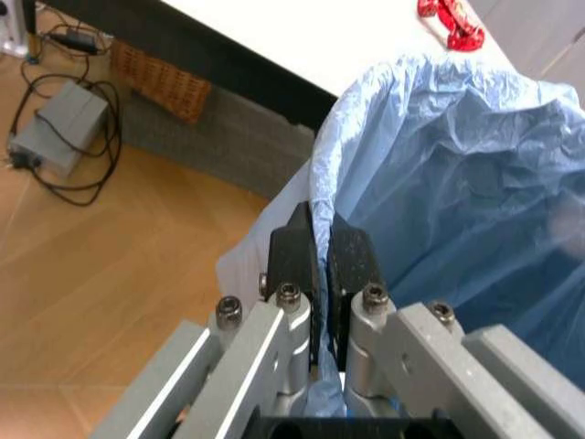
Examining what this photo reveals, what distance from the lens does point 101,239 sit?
81.5cm

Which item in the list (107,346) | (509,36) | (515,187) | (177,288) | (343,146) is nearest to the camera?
(343,146)

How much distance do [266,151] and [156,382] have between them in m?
1.09

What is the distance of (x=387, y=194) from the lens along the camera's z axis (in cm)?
19.1

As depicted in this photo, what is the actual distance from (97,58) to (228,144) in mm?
542

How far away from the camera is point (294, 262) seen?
9.5 cm

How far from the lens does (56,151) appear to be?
813 mm

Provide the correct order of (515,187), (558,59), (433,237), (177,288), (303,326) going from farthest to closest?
(558,59) > (177,288) > (433,237) > (515,187) > (303,326)

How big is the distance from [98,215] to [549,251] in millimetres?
967

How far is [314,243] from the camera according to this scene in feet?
0.34

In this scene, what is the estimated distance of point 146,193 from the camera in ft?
3.08

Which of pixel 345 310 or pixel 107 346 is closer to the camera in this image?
pixel 345 310

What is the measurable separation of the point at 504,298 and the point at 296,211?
18.6 centimetres

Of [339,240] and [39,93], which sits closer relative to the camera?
[339,240]

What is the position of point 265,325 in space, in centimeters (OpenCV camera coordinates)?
(-0.6, 1.9, 7.1)

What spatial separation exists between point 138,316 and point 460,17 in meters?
0.86

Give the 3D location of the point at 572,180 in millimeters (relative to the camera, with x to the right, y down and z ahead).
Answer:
(164, -18, 169)

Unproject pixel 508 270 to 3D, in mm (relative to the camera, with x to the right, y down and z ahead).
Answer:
(154, 26, 205)

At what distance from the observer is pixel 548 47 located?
1.14 meters

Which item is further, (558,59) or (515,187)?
(558,59)

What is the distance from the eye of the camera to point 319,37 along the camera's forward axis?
0.26 meters

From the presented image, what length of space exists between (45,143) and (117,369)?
0.51 metres

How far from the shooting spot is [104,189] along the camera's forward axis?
877 millimetres
